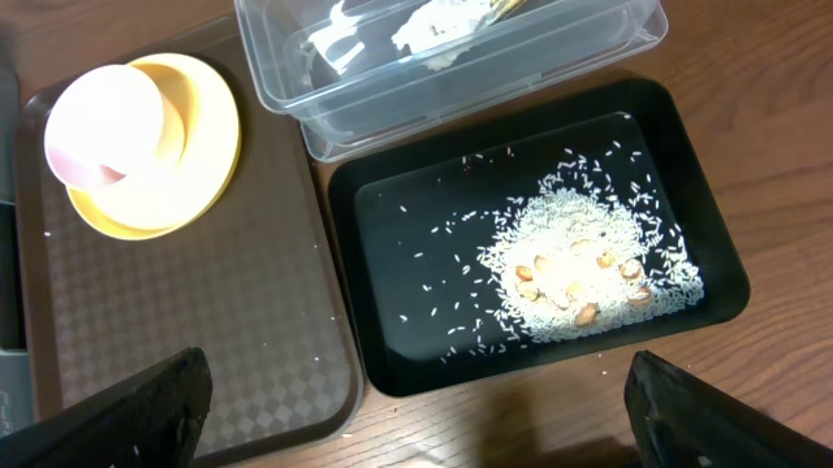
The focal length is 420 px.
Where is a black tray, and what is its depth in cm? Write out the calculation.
Position in the image: (622, 112)
Opposite edges: (344, 289), (709, 191)
Size in pixels = sqrt((709 - 344)^2 + (289 - 191)^2) = 378 px
Real size: about 28.2 cm
Depth = focal length * real size / size in pixels = 420 * 28.2 / 378 = 31.3 cm
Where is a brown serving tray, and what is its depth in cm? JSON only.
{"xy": [224, 287], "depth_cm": 37.6}
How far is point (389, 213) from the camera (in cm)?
36.3
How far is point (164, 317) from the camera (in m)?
0.381
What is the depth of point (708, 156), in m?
0.326
